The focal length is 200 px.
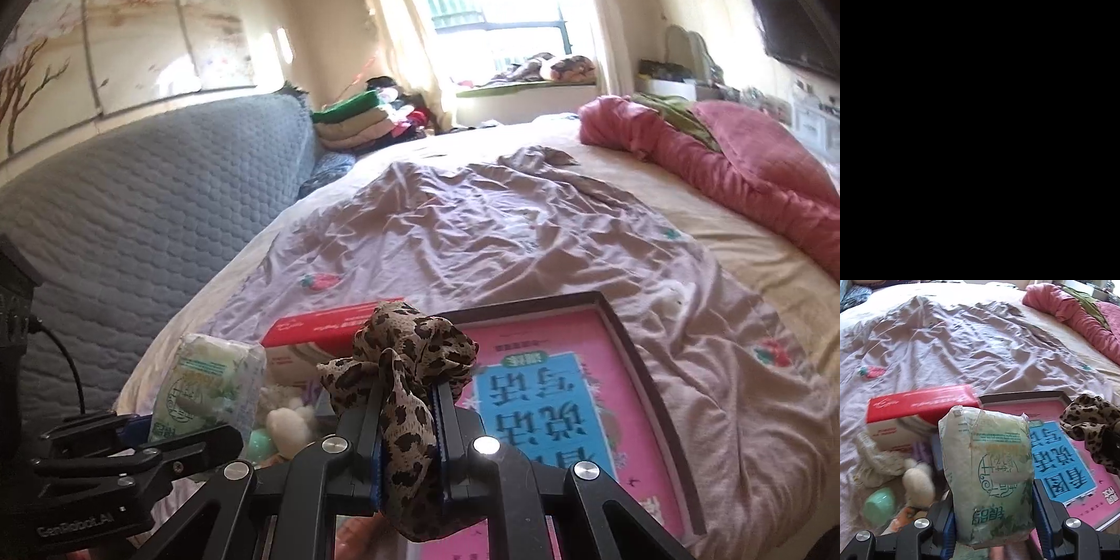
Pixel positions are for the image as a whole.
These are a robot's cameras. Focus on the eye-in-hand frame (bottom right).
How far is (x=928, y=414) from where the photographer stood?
0.288m

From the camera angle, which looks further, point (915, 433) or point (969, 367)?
point (969, 367)

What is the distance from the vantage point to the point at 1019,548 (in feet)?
0.742

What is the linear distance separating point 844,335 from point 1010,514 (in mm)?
734

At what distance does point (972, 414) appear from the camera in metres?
0.108

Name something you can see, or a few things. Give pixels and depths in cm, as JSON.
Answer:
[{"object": "red box", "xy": [922, 413], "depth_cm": 28.5}, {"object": "tissue pack", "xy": [989, 476], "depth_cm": 9.7}, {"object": "white plush", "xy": [918, 481], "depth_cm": 22.9}, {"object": "rag", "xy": [876, 459], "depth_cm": 24.5}, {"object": "green cup", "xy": [881, 502], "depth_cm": 22.7}]

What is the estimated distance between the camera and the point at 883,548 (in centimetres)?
6.3

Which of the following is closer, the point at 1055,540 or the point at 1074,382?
the point at 1055,540

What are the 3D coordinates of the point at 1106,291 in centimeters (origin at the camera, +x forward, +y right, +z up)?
(200.3, 172.5, 187.7)

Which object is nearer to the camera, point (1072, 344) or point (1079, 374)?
point (1079, 374)

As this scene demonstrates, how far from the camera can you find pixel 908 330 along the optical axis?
23.81 inches

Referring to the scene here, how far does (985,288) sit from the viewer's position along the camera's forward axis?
1.385m

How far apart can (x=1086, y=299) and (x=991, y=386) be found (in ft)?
3.645

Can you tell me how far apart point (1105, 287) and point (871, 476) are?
11.330 feet

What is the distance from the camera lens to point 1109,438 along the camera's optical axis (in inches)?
5.35

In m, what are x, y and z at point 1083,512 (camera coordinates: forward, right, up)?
(0.271, 0.166, -0.149)

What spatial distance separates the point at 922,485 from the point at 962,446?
0.160 meters

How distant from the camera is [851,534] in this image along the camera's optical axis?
206 mm
